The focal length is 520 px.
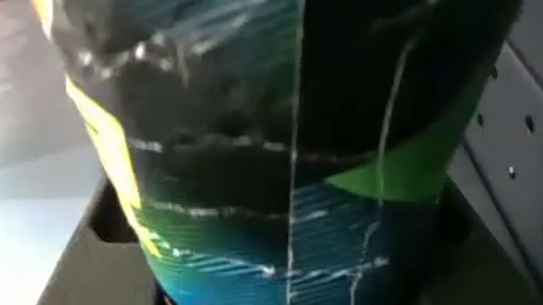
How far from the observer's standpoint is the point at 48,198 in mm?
225

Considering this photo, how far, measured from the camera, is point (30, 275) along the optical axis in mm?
205

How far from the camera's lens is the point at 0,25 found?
0.308 metres

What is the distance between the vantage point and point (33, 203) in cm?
22.3

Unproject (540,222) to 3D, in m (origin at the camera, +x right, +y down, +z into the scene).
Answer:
(0.094, 0.024, 0.192)

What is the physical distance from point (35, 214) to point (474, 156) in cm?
19.6

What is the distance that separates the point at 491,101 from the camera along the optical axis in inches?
8.37

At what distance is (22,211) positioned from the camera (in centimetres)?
22.2

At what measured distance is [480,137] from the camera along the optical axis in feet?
0.743

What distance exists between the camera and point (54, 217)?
0.219 m

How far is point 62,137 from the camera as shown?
0.247 meters

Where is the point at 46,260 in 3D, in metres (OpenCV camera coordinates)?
(-0.092, 0.044, 0.208)

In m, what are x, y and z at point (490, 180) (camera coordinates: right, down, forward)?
(0.091, 0.011, 0.225)
